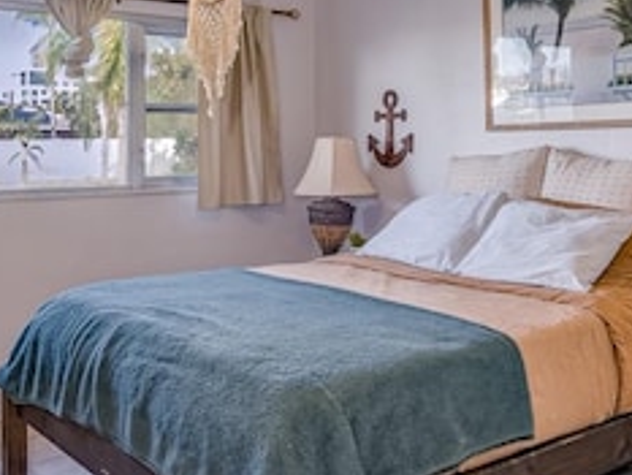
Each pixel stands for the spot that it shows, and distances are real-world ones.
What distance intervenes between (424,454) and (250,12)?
125 inches

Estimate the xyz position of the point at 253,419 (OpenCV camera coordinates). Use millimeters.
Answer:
(-148, 415, 1912)

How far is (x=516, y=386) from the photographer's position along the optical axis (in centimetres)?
238

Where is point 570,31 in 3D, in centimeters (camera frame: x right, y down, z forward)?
(114, -93, 367)

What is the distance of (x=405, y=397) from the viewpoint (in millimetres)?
2122

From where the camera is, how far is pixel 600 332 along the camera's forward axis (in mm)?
2687

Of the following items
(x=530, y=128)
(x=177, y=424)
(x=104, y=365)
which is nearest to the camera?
(x=177, y=424)

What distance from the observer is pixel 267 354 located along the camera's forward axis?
2.17m

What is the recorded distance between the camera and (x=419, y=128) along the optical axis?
177 inches

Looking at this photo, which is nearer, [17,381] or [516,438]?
[516,438]

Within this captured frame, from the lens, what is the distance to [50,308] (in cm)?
293

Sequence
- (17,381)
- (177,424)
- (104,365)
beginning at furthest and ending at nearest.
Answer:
(17,381) → (104,365) → (177,424)

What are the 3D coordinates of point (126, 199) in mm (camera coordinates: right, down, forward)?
(-1021, -210, 4329)

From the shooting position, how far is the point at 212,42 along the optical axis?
2.97 meters

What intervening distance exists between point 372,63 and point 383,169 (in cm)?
62

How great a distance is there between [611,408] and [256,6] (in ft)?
9.99

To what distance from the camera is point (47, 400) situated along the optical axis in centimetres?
275

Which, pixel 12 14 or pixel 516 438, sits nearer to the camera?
pixel 516 438

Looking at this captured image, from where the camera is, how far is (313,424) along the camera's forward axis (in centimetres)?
191

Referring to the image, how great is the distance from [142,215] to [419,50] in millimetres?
1755

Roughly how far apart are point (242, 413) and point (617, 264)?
1744mm

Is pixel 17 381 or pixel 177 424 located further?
pixel 17 381

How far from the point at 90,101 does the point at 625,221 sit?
8.79ft
